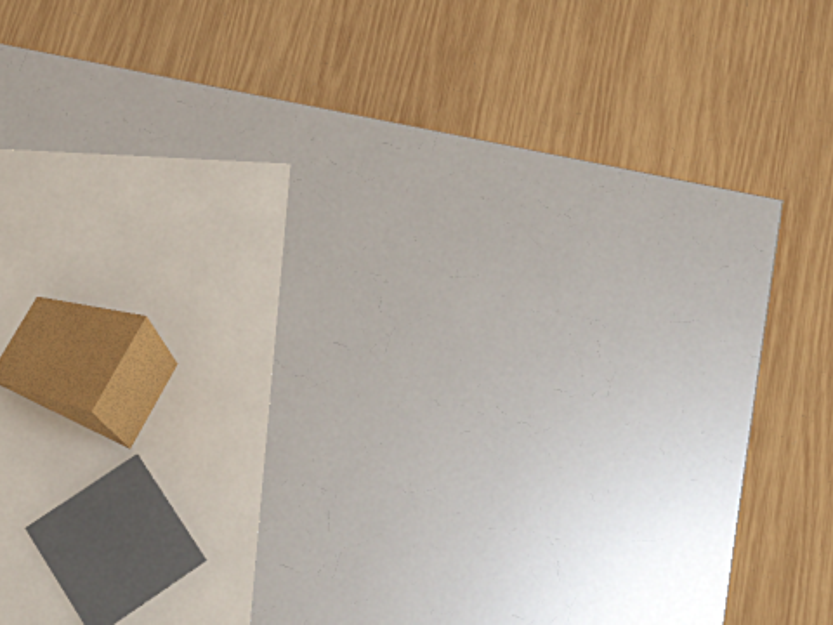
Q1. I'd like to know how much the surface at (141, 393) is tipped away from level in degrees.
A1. approx. 90°

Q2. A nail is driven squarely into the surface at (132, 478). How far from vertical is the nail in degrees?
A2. approx. 0°

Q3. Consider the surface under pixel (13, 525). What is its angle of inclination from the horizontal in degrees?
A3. approx. 0°

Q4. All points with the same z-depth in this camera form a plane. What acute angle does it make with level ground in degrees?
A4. approx. 17°

